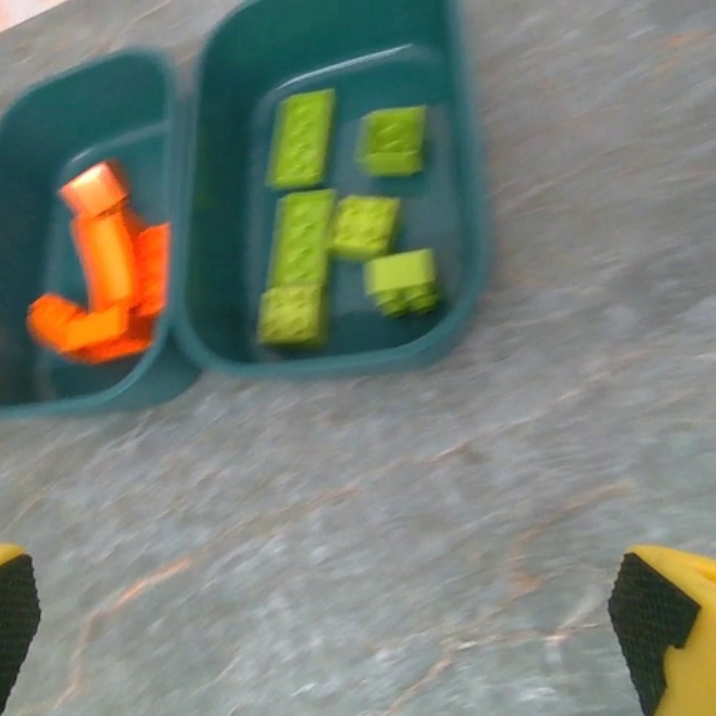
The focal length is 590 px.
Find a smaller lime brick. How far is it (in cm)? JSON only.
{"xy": [366, 220], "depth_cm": 33.5}
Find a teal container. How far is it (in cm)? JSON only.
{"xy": [385, 52], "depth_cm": 38.0}
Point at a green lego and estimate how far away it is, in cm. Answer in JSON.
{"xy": [303, 123], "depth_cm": 37.5}
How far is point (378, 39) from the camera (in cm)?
37.3
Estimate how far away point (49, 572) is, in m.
0.373
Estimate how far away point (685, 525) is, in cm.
25.9
